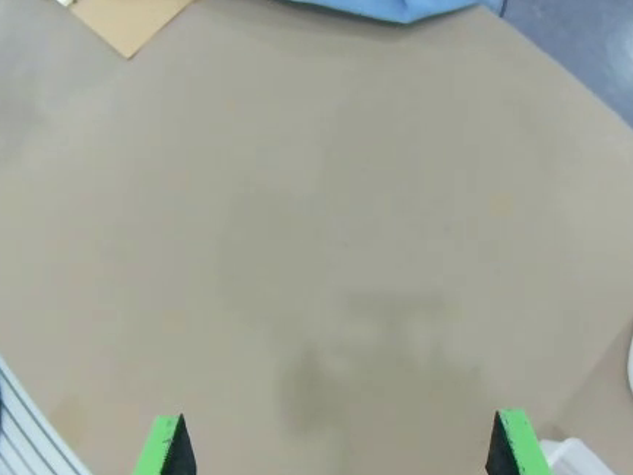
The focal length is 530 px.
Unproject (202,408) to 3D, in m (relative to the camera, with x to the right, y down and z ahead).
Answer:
(-0.101, 0.148, 0.441)

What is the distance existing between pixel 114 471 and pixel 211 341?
0.521 feet

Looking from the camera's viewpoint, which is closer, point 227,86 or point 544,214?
point 544,214

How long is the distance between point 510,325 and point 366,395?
137 mm

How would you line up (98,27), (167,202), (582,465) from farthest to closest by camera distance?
(98,27) → (167,202) → (582,465)

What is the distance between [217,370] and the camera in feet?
1.464

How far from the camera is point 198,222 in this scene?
47.6 centimetres

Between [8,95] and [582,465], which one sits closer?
[582,465]

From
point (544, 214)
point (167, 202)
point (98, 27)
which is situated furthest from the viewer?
point (98, 27)

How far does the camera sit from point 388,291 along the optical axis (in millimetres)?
444

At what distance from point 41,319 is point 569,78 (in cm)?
57.1

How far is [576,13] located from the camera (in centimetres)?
143.5

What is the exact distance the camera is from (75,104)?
522mm

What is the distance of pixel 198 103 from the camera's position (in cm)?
50.2

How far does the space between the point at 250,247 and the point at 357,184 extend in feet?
0.356

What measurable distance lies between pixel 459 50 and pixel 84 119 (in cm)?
38.7

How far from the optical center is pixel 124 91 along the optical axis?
516 mm

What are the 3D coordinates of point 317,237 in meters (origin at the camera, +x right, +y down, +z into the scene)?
(0.001, 0.000, 0.460)

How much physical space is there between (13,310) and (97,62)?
277mm

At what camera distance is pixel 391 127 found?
1.555ft

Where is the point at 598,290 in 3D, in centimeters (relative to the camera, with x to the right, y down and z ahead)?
(24.8, 4.4, 42.2)

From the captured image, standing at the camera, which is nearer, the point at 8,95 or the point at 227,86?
the point at 227,86

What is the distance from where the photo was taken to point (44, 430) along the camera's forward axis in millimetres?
592
